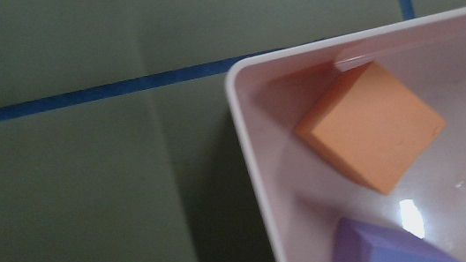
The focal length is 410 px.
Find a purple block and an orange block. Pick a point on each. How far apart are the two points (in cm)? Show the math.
Purple block: at (379, 261), depth ≈ 24.4 cm
Orange block: at (369, 126), depth ≈ 25.4 cm
Difference in the image plane ≈ 7.9 cm
Depth difference = 25.4 - 24.4 = 1.0 cm
Straight-line distance = √(difference in the image plane² + depth difference²) = √(7.9² + 1.0²) = 8.0 cm
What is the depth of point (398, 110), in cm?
25.5
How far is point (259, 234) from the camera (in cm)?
30.4
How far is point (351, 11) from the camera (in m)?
0.312
